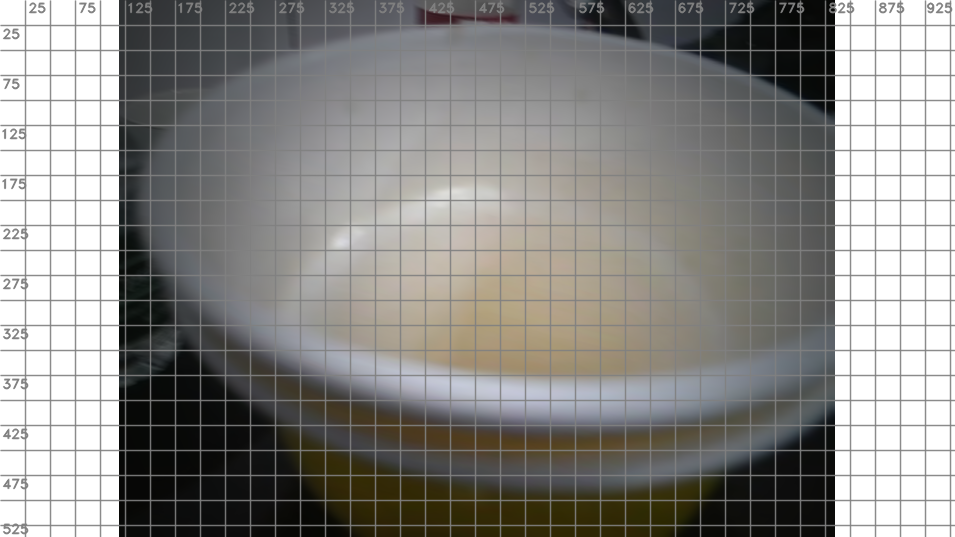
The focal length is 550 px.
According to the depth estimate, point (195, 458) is 22.7 cm from the camera.
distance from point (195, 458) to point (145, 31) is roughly 31.4 cm
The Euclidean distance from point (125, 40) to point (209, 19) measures 6.7 cm.
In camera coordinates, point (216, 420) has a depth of 24.4 cm.
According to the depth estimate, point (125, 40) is 38.3 cm from the camera.
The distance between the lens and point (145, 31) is 39.2 cm.
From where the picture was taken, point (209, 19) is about 42.8 cm away.
